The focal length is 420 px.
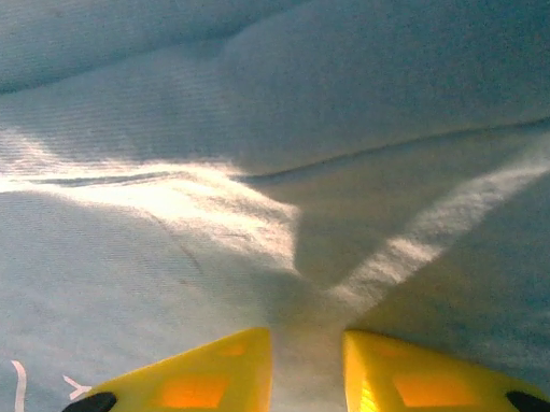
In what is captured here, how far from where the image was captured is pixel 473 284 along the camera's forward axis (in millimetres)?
70

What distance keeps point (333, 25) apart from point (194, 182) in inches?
1.38

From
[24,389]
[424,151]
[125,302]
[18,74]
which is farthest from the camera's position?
[24,389]

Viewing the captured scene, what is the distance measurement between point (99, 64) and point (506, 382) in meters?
0.086

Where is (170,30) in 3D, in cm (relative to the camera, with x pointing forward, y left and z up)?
(6.6, 1.6, 2.8)

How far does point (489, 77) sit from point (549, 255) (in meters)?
0.031

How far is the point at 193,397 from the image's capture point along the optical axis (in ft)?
0.223

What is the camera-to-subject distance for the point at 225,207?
0.078 meters

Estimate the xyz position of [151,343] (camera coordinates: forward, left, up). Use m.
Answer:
(0.123, 0.035, -0.039)

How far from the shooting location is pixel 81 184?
0.091m

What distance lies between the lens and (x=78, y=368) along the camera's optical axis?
0.505 ft

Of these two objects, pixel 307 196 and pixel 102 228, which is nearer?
pixel 307 196

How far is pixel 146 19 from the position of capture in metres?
0.067

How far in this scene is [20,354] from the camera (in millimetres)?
167

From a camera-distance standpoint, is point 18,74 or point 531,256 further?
point 18,74

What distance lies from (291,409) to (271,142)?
8.3cm

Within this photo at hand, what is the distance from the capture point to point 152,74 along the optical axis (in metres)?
0.064

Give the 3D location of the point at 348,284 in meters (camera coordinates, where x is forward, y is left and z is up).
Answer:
(0.081, -0.014, -0.015)

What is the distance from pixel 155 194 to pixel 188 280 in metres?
0.025

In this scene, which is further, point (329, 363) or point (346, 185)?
point (329, 363)

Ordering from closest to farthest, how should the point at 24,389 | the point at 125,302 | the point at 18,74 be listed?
the point at 18,74 < the point at 125,302 < the point at 24,389

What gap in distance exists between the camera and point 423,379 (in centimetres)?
6.8

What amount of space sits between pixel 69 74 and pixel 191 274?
48mm
